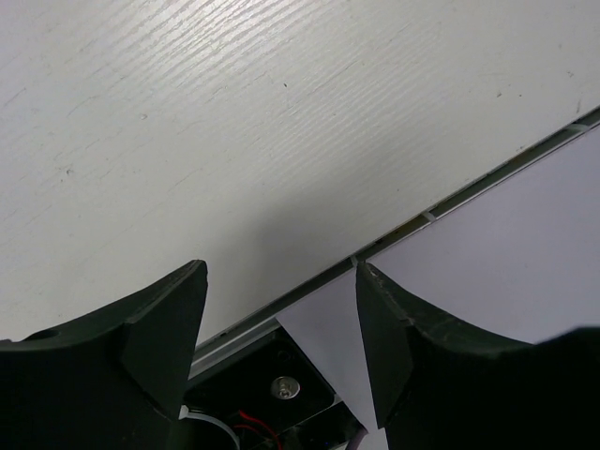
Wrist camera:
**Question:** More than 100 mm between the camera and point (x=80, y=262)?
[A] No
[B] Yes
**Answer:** B

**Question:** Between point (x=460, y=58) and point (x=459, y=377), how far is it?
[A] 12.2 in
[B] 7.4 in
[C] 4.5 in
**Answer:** B

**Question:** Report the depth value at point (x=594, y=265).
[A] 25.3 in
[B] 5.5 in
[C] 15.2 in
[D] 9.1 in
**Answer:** D

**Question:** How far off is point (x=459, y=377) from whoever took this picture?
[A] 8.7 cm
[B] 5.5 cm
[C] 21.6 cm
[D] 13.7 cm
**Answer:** B

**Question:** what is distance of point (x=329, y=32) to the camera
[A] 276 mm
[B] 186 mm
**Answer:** B

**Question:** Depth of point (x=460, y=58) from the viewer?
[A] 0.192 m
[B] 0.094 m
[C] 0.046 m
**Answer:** A

